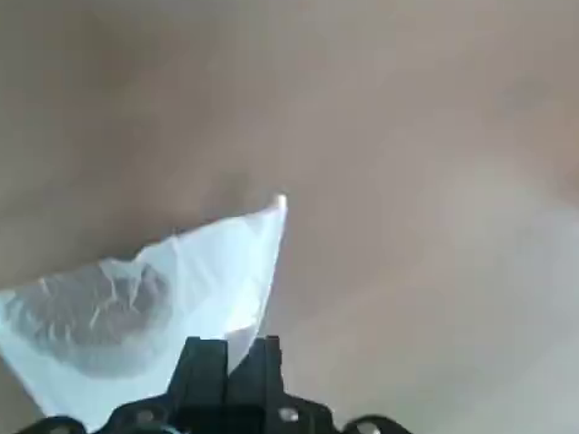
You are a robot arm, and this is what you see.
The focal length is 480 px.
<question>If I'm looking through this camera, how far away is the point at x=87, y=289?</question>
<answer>207 mm</answer>
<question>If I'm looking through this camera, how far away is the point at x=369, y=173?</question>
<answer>234 mm</answer>
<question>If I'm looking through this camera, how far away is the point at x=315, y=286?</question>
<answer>261 mm</answer>
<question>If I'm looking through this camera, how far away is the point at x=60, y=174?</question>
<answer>176 mm</answer>
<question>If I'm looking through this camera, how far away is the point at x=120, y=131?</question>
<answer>177 mm</answer>
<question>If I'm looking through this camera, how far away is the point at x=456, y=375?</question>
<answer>372 mm</answer>
